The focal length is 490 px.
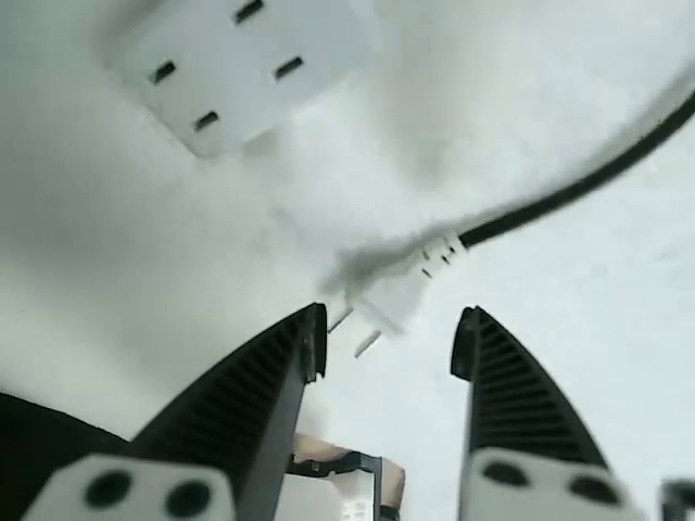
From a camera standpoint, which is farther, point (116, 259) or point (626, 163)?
point (116, 259)

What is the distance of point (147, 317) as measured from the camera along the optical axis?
204 mm

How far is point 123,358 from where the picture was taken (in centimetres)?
22.3

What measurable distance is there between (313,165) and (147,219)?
65 mm

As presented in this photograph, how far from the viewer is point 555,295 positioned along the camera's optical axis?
17.3 centimetres

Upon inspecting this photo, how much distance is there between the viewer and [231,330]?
0.204 metres

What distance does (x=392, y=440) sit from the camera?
246mm

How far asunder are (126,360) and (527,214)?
18.1cm

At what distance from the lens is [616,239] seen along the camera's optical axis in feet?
0.504

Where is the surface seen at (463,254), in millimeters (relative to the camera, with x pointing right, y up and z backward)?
(40, 0, -163)

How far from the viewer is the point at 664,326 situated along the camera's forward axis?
178 millimetres

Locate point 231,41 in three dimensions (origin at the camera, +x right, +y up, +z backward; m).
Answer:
(-0.024, 0.045, -0.106)

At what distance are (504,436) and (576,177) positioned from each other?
86 millimetres

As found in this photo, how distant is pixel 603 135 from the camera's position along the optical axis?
0.431ft

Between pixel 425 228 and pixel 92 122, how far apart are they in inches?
4.17

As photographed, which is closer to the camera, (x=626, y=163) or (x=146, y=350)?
(x=626, y=163)

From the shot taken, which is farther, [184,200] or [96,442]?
[96,442]
